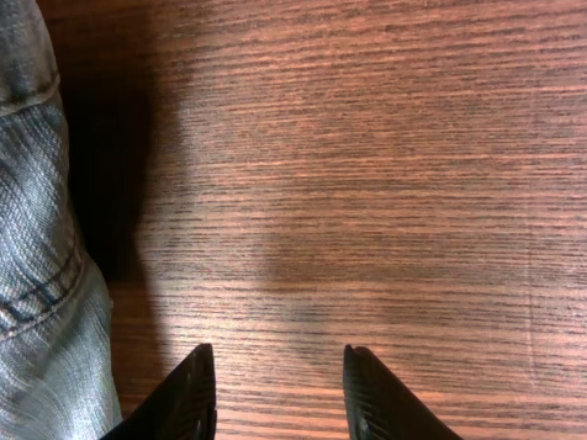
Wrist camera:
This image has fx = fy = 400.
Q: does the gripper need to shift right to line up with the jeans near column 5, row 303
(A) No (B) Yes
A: (A) No
